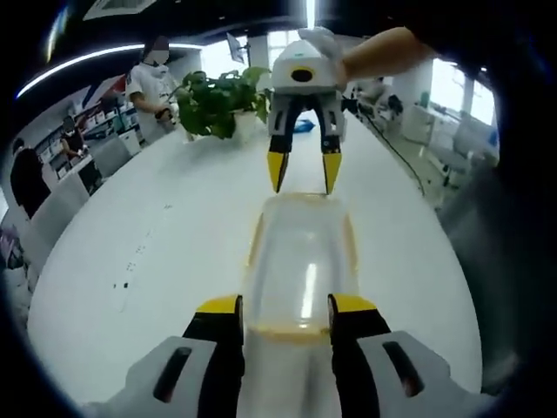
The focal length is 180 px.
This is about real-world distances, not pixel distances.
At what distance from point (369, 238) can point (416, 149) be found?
3.33 m

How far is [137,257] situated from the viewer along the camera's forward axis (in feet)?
0.83

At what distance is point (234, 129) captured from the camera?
0.55 m

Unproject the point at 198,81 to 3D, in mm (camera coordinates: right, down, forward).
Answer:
(-273, -406, 438)

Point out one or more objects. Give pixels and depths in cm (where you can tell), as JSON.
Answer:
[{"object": "potted plant", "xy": [218, 99], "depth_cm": 44.8}, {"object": "person", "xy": [150, 84], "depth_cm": 84.6}, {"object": "white table", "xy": [157, 244], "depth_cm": 27.9}, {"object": "clear plastic food container", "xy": [300, 266]}]

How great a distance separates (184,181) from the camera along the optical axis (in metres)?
0.44

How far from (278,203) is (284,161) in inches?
5.72

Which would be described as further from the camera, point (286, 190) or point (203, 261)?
point (286, 190)

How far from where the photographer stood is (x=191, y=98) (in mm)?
434

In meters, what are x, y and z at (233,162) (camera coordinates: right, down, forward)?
(-0.145, -0.132, 0.502)

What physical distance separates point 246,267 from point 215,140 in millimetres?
606

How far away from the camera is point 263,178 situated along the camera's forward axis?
428 millimetres

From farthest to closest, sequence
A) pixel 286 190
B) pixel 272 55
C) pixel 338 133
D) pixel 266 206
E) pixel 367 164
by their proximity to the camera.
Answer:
pixel 272 55 > pixel 367 164 > pixel 286 190 > pixel 266 206 > pixel 338 133

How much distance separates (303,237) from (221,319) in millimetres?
219

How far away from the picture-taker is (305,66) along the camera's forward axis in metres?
0.15

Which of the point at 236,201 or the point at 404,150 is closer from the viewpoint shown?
the point at 236,201

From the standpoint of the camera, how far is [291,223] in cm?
31.2

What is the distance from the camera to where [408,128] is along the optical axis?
8.660 feet
